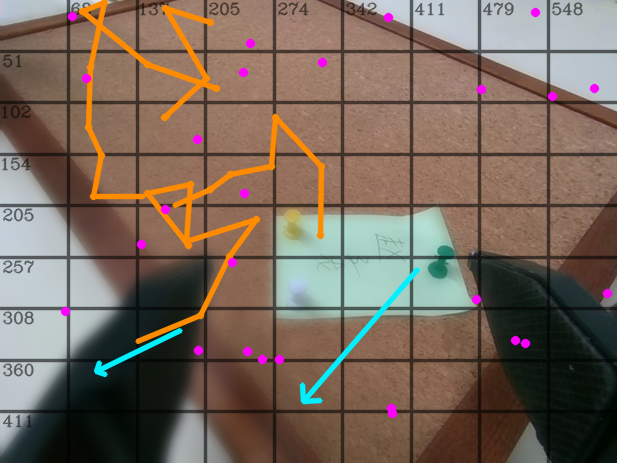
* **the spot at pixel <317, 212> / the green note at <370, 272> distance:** 39 mm
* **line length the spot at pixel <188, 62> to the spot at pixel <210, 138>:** 92 mm
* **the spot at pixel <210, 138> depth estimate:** 205 mm
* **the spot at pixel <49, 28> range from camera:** 285 mm
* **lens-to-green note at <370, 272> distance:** 152 mm
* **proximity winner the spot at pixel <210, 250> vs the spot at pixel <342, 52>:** the spot at pixel <210, 250>
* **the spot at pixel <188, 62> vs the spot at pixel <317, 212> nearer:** the spot at pixel <317, 212>
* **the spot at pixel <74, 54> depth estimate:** 260 mm
